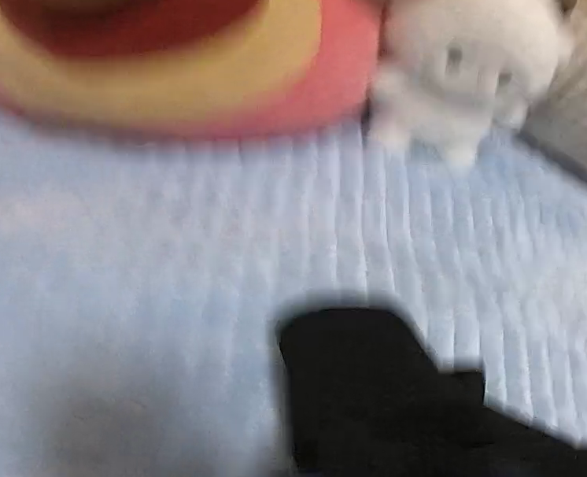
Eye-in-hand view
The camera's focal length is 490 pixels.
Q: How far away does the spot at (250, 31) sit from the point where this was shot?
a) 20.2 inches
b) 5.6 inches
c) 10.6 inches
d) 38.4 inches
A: c
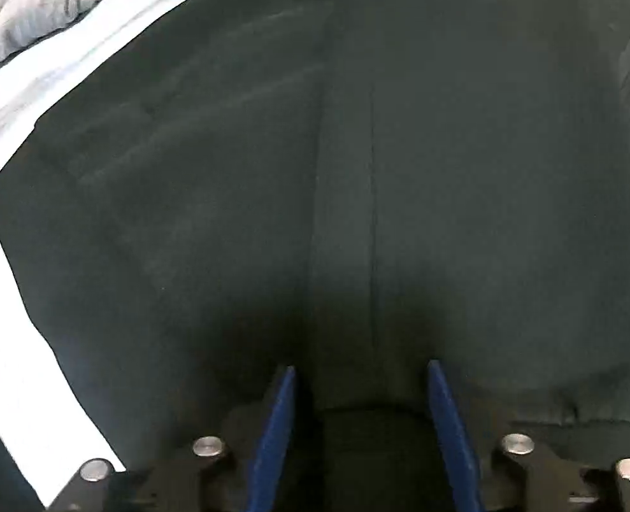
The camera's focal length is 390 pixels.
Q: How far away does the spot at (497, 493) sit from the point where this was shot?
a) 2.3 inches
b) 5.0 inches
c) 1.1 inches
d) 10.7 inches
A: a
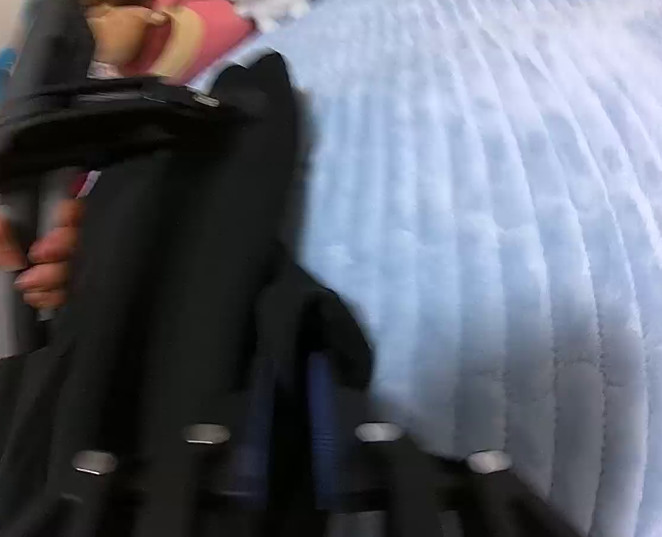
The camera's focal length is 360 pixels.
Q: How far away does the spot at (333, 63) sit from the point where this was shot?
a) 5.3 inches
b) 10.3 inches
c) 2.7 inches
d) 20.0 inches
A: b
